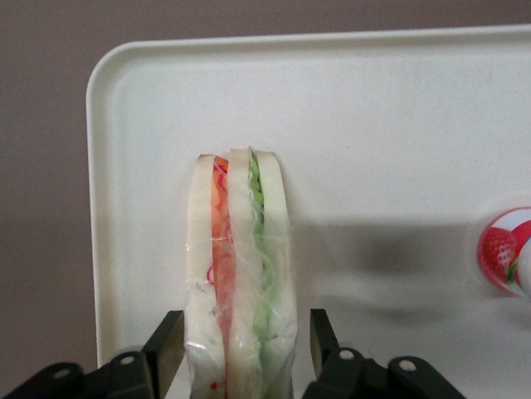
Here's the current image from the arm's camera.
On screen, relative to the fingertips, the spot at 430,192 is higher.
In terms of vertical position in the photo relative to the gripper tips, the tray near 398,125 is further up.
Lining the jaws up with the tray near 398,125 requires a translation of 86 millimetres right and 93 millimetres up.
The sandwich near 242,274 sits 38 millimetres from the gripper's fingertips.
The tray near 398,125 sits 180 millimetres from the camera.
